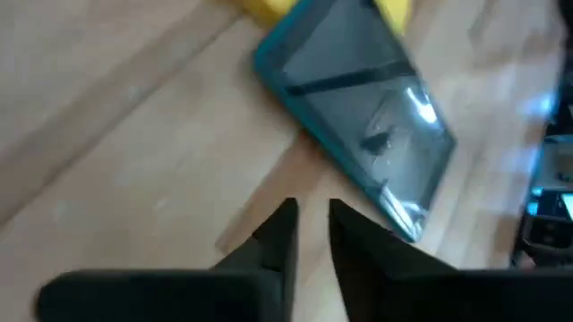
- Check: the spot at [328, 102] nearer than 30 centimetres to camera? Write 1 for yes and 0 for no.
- 1
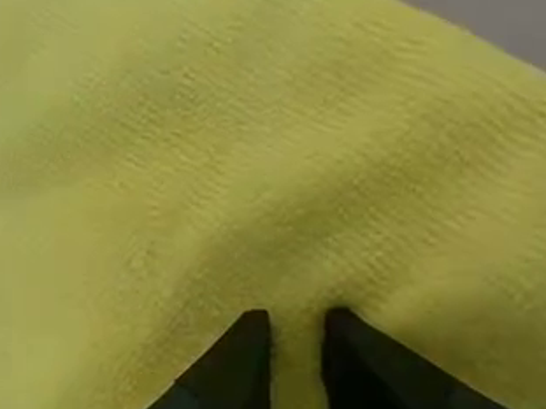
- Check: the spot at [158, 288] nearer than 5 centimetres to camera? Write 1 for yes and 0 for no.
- 0
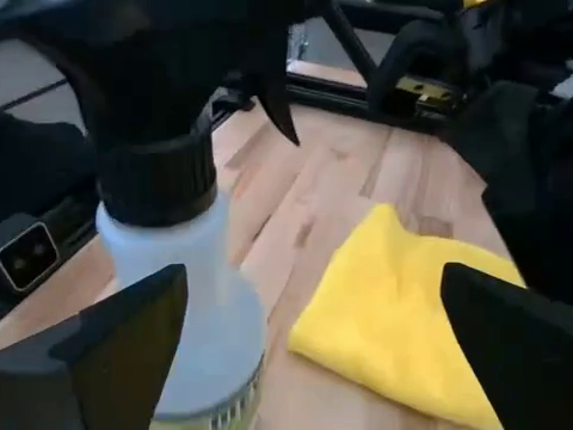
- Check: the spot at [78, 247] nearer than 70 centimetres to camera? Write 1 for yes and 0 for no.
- 1
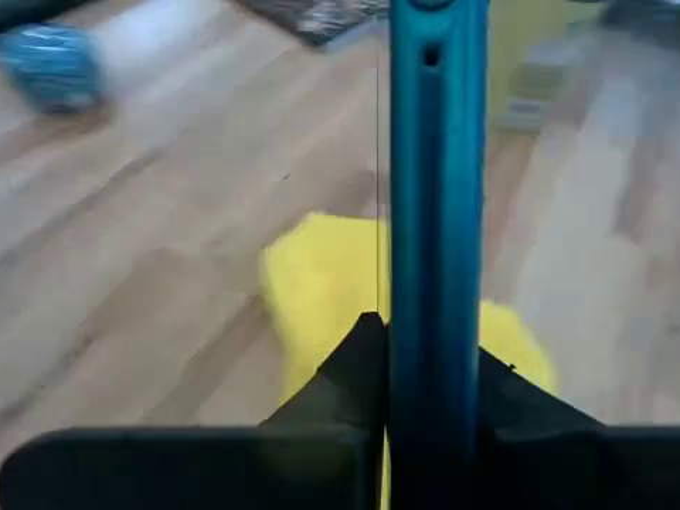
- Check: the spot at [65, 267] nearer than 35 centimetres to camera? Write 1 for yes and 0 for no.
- 1
